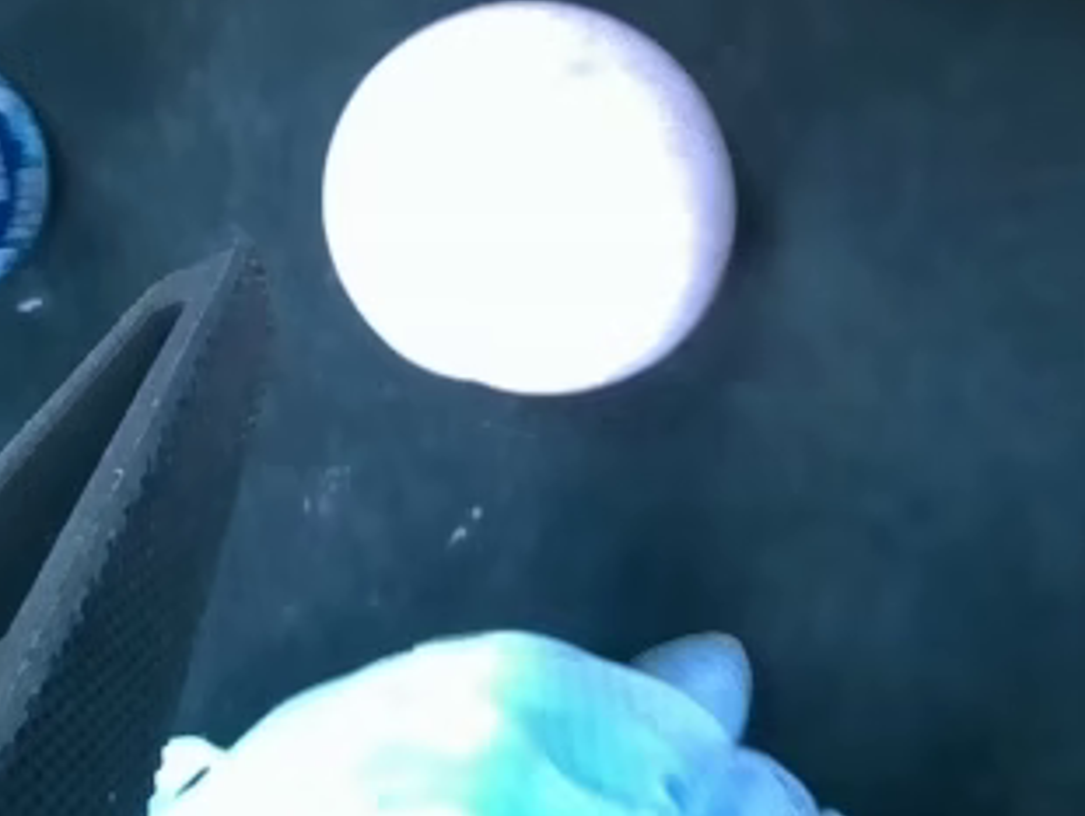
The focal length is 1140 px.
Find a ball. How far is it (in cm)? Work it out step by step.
Location: (526, 180)
Endpoints: (323, 197), (733, 197)
Apparent size = 733 - 323 = 410 px
True size ≈ 6.6 cm
Depth = focal length × true size / apparent size = 1140 × 6.6 / 410 = 18.4 cm
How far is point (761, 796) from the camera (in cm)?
17.8
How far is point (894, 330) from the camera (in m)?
0.216
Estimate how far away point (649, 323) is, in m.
0.182
